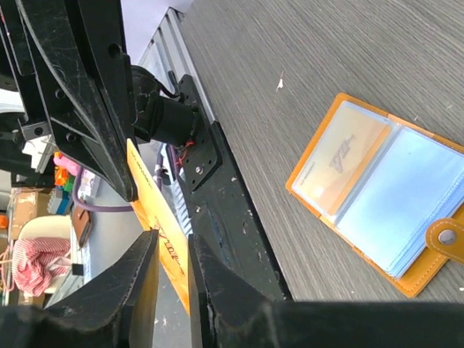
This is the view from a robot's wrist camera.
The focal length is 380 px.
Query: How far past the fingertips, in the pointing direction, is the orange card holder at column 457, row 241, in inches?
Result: 1.4 in
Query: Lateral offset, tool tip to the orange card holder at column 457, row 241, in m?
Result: right 0.164 m
